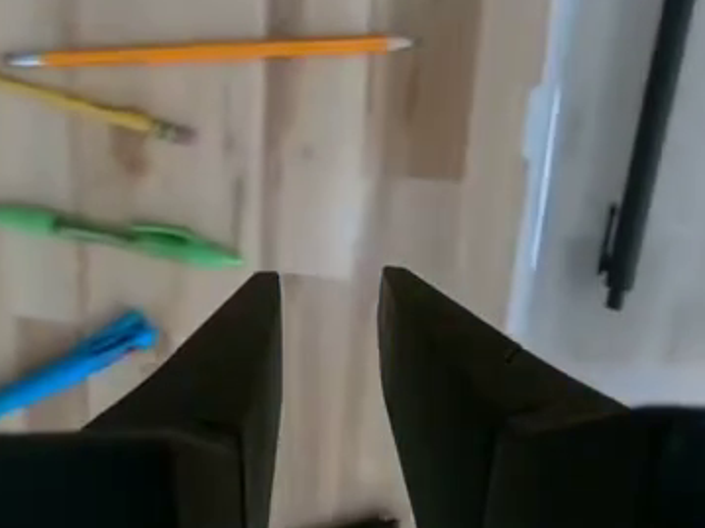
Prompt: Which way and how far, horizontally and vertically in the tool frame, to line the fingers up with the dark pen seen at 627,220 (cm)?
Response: 13.1 right, then 4.4 down

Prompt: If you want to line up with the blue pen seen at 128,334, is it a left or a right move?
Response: left

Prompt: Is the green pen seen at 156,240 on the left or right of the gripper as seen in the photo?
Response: left

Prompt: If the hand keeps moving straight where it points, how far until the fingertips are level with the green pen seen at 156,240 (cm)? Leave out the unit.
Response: 17.7

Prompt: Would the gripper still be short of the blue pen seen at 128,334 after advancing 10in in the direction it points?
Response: no

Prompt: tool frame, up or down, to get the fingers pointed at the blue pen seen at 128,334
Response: down

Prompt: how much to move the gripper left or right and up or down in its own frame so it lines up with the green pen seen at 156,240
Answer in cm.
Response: 6.3 left, then 7.5 down

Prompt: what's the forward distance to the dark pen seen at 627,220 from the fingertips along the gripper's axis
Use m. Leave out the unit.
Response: 0.132

